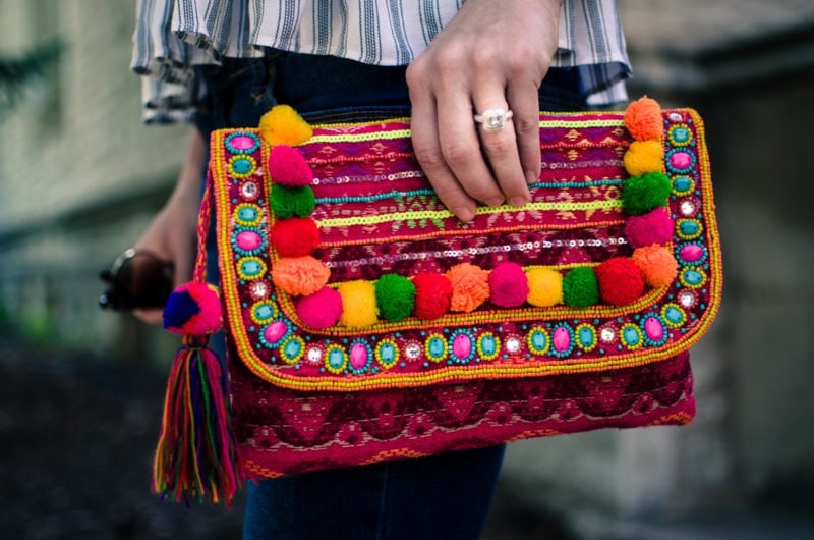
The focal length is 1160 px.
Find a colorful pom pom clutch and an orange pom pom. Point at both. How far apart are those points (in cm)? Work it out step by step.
Colorful pom pom clutch: pixel (449, 294), depth ≈ 63.5 cm
Orange pom pom: pixel (299, 275), depth ≈ 61.8 cm
Offset across the image ≈ 8.1 cm
Depth offset = 63.5 - 61.8 = 1.7 cm
Total distance = √(offset across the image² + depth offset²) = √(8.1² + 1.7²) = 8.3 cm
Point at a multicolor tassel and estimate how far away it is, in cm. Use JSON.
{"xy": [195, 396], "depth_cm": 64.7}
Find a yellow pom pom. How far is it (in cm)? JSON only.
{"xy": [284, 126], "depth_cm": 62.2}
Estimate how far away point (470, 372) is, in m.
0.639
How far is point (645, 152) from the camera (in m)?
0.666
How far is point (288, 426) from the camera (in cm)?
62.2
